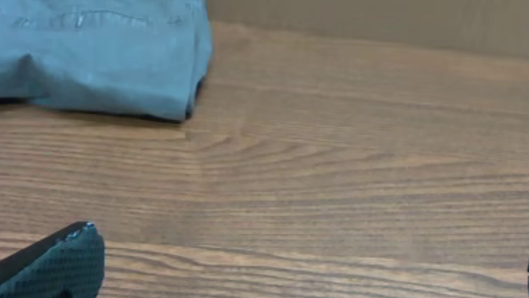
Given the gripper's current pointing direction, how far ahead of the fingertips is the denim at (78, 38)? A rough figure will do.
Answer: 33 cm
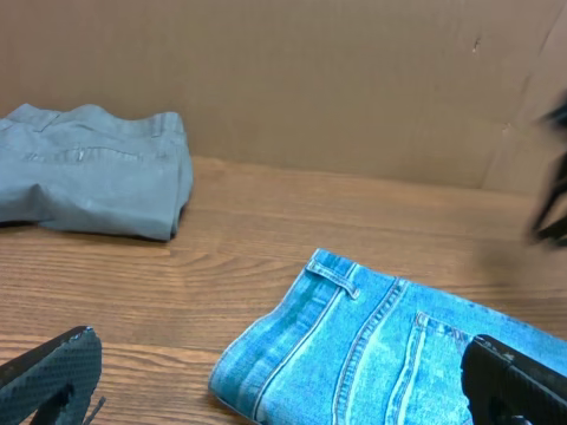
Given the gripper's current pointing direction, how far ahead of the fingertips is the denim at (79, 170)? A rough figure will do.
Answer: 33 cm
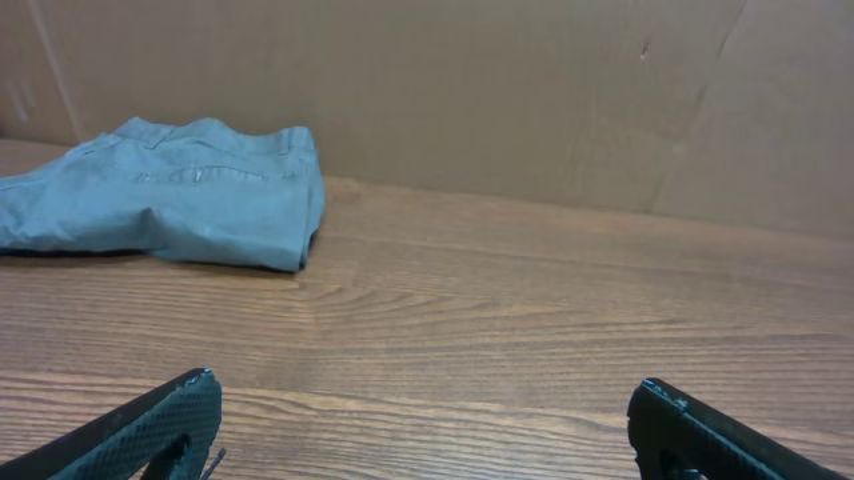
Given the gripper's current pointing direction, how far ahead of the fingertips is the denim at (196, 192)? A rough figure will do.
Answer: 33 cm
